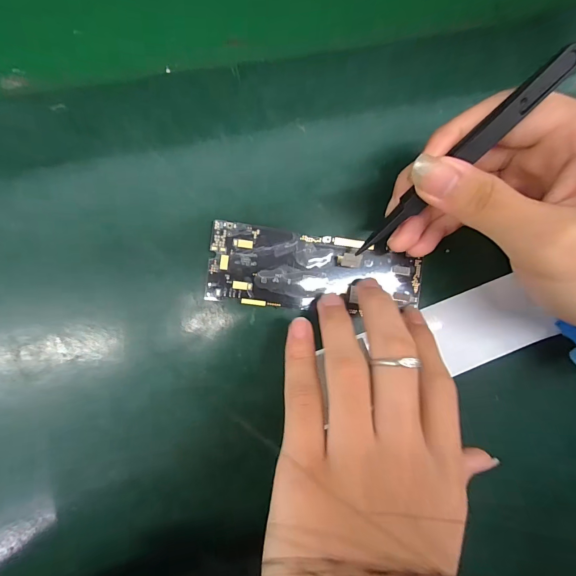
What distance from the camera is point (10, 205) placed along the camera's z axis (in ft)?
0.563

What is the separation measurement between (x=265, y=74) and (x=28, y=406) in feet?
0.749

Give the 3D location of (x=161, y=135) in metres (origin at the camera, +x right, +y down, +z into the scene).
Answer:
(-0.072, -0.085, 0.186)

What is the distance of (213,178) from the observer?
7.54 inches

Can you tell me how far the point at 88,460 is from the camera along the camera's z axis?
6.99 inches

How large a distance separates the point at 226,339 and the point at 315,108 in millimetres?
143

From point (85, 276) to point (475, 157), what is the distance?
0.676ft

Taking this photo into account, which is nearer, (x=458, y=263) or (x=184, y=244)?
(x=184, y=244)

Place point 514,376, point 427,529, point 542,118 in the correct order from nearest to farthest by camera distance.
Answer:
point 427,529 → point 542,118 → point 514,376

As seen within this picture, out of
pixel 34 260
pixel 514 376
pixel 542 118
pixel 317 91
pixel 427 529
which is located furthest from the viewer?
pixel 514 376

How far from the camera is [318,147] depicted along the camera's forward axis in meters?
0.201

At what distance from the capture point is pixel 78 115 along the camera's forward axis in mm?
177

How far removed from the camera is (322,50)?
204 millimetres

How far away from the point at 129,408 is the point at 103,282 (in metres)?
0.074

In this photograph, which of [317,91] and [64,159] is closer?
[64,159]

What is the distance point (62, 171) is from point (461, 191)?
201 mm

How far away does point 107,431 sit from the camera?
0.181m

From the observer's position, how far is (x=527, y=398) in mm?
254

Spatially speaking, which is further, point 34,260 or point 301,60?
point 301,60

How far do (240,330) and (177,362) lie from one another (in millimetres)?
41

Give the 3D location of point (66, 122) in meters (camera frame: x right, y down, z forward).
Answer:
(-0.121, -0.089, 0.175)

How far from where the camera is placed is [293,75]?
19.6 cm

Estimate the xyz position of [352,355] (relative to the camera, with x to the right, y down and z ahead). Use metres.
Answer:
(0.028, 0.031, 0.152)
